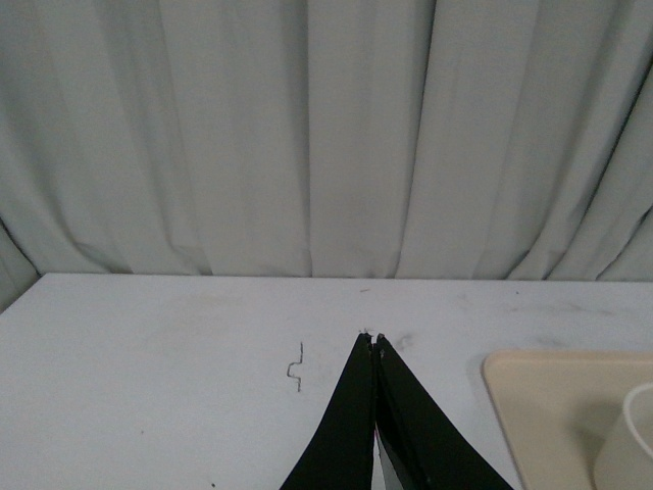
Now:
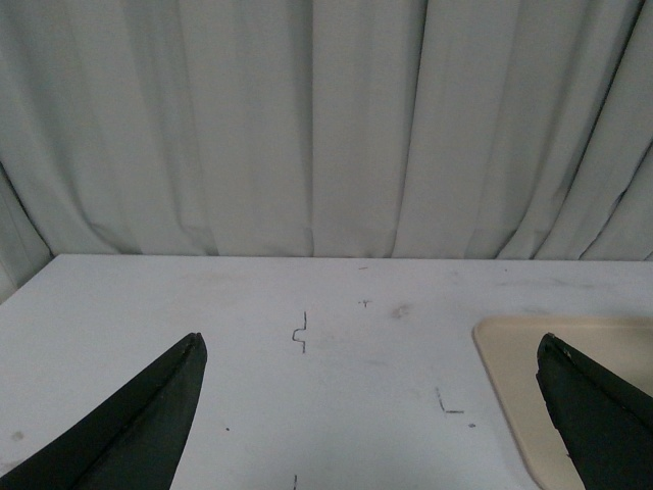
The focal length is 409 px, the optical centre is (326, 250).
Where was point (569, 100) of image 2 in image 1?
[591, 115]
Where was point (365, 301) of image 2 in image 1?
[366, 329]
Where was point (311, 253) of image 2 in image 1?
[310, 273]
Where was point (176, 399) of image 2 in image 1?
on the gripper
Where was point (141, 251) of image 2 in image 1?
[131, 270]
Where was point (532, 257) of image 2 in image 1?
[545, 278]
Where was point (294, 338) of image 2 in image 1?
[289, 374]
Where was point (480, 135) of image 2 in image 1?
[491, 153]
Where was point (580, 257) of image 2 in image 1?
[597, 278]
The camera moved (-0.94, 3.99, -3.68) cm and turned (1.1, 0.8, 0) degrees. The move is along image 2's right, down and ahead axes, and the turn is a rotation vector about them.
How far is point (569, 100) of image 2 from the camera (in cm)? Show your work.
Same point in image 1: (591, 115)
Lens distortion: small
With the camera's turn undone = (591, 115) rotated by (-1.1, -0.8, 0) degrees = (581, 125)
Shift in y = 125 − 100 = 25 px
Pixels from centre = 125 − 250 = -125 px
Depth = (focal length × move down − pixels from centre × move ahead) / shift = (409 × 3.99 − (-125) × (-3.68)) / 25 = (1631.91 − 460) / 25 = 1171.91 / 25 = 46.9 cm
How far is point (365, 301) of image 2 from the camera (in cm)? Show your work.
Same point in image 1: (366, 329)
Lens distortion: small
With the camera's turn undone = (366, 329) rotated by (-1.1, -0.8, 0) degrees = (360, 337)
Shift in y = 337 − 301 = 36 px
Pixels from centre = 337 − 250 = 87 px
Depth = (focal length × move down − pixels from centre × move ahead) / shift = (409 × 3.99 − 87 × (-3.68)) / 36 = (1631.91 − (-320.16)) / 36 = 1952.07 / 36 = 54.2 cm
